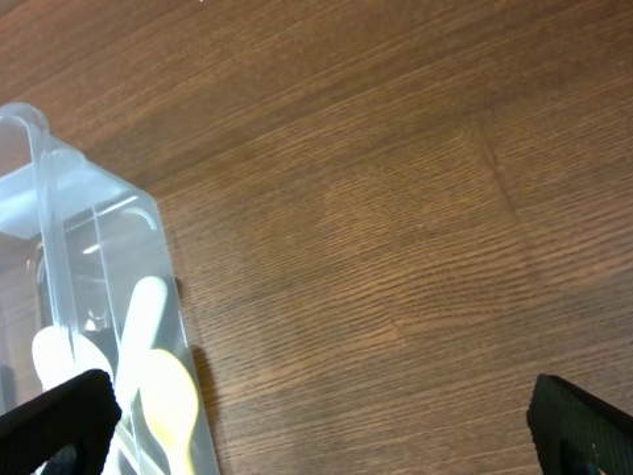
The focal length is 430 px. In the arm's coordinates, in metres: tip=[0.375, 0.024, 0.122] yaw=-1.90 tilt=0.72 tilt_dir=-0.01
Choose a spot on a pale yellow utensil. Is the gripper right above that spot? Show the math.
Pale yellow utensil: pixel (165, 383)
Where the gripper would land: (391, 365)
Error right in the image ≈ -0.123 m
Error up in the image ≈ -0.011 m
Image right, in the arm's axes = (cos(yaw), sin(yaw)) = (cos(-1.90), sin(-1.90)) = (-0.323, -0.946)
Image up, in the arm's axes = (-sin(yaw), cos(yaw)) = (0.946, -0.323)
Move = error right × image right + error up × image up = -0.123 × (-0.323, -0.946) + (-0.011) × (0.946, -0.323) = (0.029, 0.120) m
New position = tip + move = (0.375, 0.024) + (0.029, 0.120) = (0.404, 0.144) m
Length of the move = √(0.029² + 0.120²) = 0.123 m
Lined up (within 0.02 m)? 0.123 ≥ 0.02, so no
